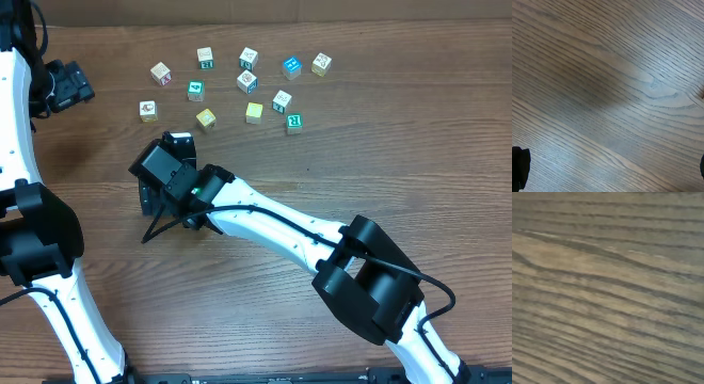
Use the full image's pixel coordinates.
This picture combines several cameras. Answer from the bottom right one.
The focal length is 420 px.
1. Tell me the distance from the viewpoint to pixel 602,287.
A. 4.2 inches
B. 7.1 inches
B.
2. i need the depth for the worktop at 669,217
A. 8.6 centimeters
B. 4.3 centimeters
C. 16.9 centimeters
C.
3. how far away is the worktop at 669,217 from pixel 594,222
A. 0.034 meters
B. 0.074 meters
A.
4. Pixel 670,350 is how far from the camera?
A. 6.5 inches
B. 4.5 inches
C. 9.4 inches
A.
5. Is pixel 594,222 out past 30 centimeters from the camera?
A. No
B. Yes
A.
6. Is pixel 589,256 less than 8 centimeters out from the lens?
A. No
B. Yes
A.
